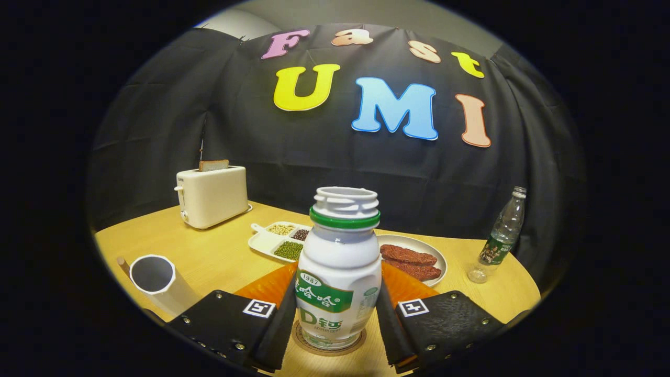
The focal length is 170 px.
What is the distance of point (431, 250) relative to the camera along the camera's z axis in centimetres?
31.7

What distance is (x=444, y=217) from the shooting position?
598 millimetres

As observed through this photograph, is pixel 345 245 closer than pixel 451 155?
Yes

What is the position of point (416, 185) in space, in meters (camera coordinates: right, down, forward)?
(0.293, -0.044, 0.600)

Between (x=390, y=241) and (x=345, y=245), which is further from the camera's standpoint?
(x=390, y=241)

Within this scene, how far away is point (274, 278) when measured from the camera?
10.3 centimetres

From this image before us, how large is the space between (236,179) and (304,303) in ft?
1.589

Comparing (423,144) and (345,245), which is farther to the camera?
(423,144)

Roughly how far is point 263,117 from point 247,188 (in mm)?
399

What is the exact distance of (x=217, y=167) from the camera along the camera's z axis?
1.437 feet

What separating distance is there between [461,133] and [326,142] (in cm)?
56.0

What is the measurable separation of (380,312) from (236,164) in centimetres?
89.2

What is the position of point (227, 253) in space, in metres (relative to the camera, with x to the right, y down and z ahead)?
(-0.230, 0.139, 0.282)

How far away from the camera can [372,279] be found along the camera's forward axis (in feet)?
0.291

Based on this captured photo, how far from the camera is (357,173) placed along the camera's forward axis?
2.088 feet

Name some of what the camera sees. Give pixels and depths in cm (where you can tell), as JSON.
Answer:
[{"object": "round coaster", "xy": [331, 352]}, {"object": "wooden table", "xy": [220, 251], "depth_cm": 28.2}]

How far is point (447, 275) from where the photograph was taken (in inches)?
10.44

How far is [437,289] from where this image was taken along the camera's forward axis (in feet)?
0.749
